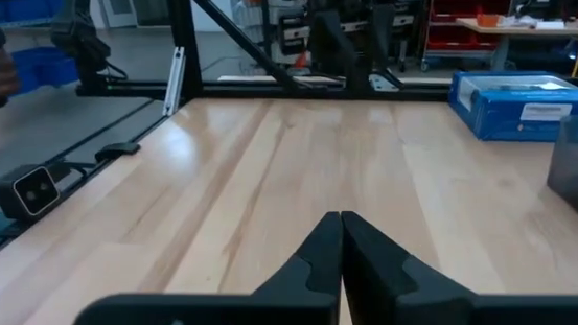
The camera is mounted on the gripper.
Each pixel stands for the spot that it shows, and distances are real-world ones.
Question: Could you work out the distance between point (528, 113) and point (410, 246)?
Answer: Somewhere around 33cm.

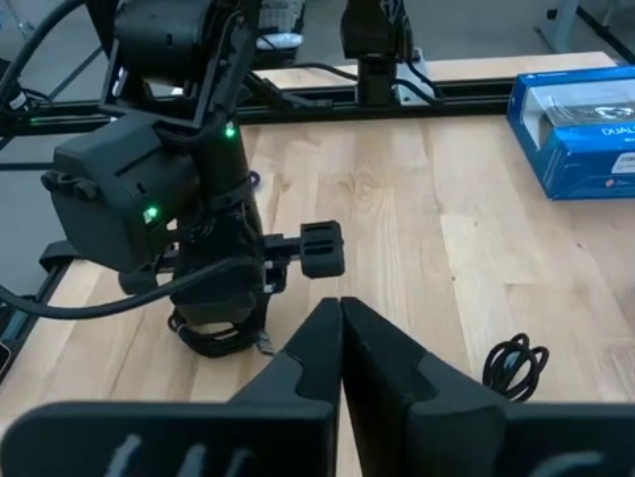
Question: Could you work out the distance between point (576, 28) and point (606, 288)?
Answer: Somewhere around 310cm.

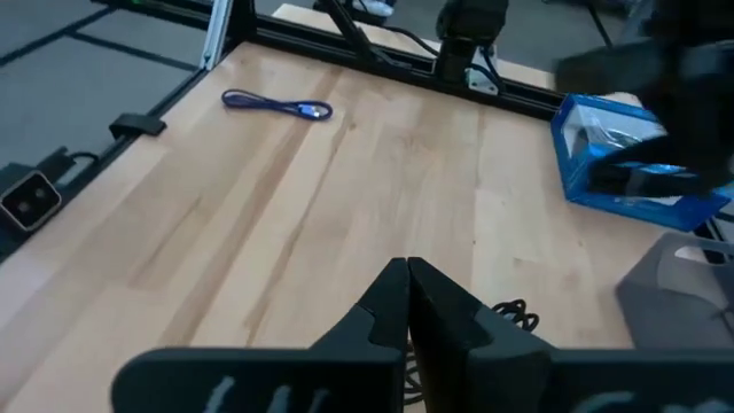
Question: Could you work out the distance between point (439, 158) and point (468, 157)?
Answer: Somewhere around 4cm.

